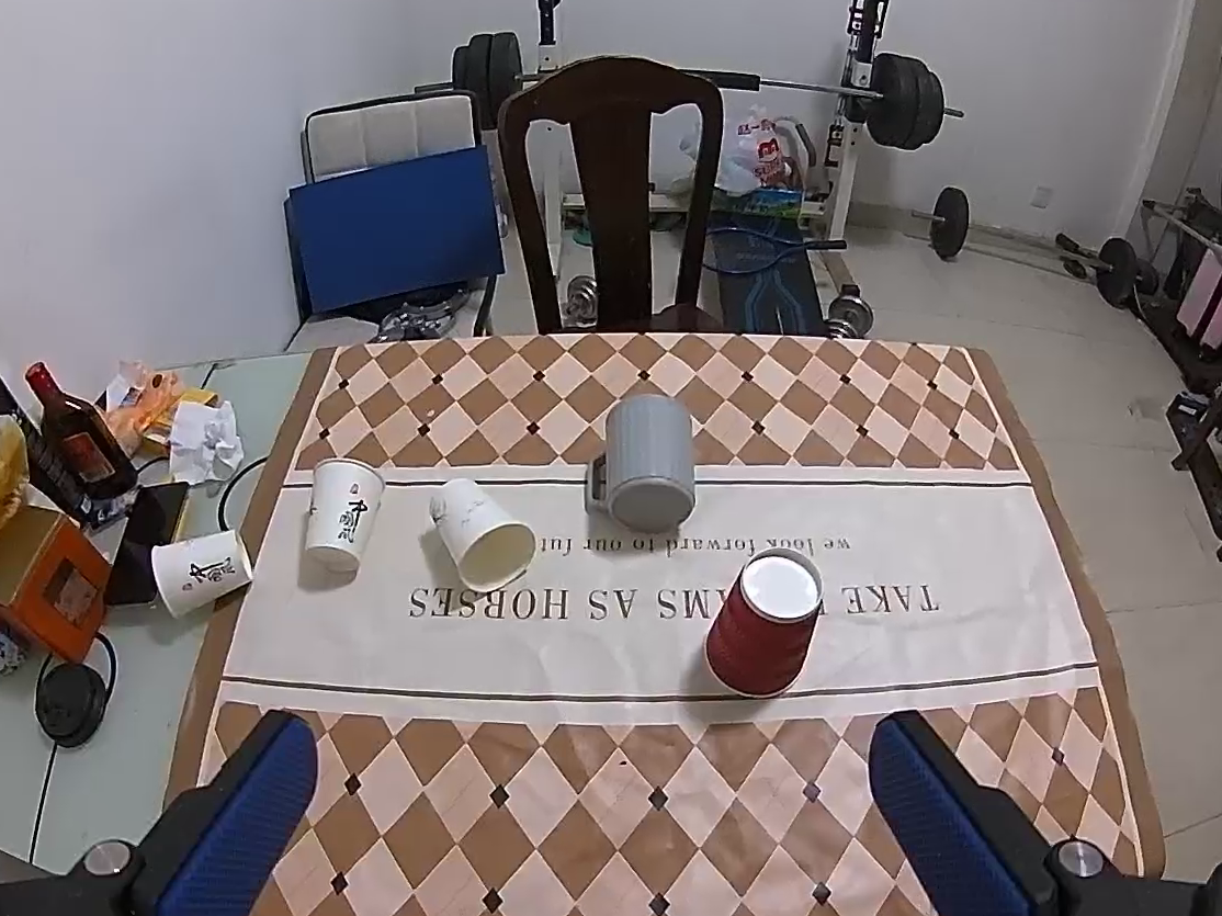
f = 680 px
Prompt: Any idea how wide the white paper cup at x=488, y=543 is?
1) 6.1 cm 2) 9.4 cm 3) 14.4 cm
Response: 1) 6.1 cm

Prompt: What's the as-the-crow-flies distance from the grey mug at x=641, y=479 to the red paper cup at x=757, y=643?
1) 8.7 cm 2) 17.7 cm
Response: 2) 17.7 cm

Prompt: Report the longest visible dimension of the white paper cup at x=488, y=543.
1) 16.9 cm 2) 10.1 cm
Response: 2) 10.1 cm

